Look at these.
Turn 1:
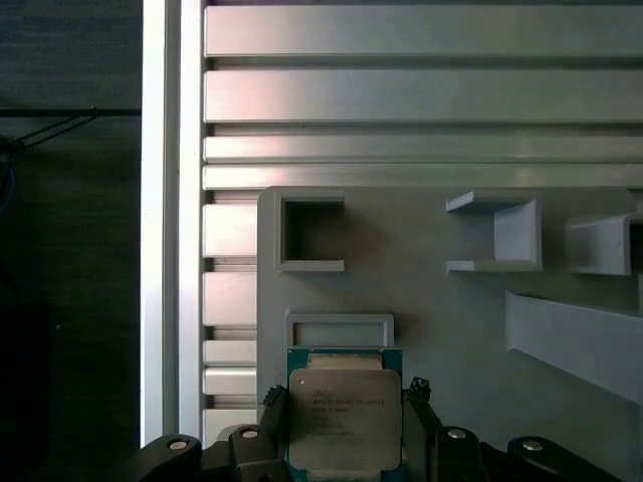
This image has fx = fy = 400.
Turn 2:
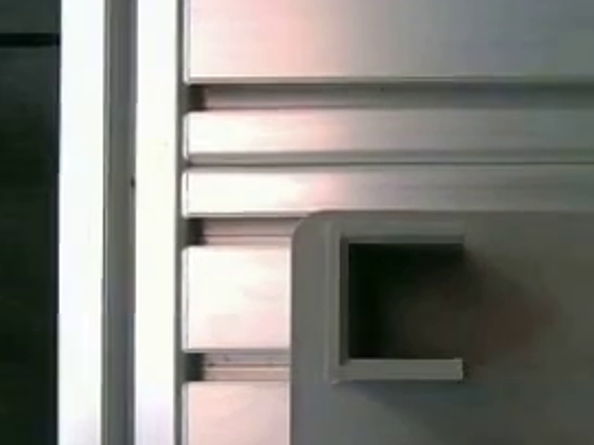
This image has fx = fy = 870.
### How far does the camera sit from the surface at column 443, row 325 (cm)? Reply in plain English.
Its depth is about 24.4 centimetres.

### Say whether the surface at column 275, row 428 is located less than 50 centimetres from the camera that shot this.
Yes.

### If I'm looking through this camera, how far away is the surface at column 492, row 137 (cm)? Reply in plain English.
I'd say 25.6 centimetres.

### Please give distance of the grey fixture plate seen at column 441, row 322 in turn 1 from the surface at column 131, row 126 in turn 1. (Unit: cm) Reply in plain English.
Roughly 111.0 centimetres in a straight line.

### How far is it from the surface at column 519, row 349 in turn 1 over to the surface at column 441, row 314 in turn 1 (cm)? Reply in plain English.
Around 4.5 centimetres.

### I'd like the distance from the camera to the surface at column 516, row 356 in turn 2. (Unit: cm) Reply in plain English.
Depth: 23.9 centimetres.

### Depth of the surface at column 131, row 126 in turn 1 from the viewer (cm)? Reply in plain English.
It's roughly 108.8 centimetres from the lens.

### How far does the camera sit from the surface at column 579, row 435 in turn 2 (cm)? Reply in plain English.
Approximately 23.3 centimetres.

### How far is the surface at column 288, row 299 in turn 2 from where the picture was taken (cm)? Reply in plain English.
That's 25.6 centimetres.

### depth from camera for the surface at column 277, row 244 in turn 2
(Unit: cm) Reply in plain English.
Depth: 26.0 centimetres.

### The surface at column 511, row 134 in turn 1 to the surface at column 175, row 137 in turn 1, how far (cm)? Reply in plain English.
It's about 20.1 centimetres.

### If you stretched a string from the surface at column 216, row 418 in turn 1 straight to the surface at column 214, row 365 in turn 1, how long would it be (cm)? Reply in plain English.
Around 3.0 centimetres, point to point.

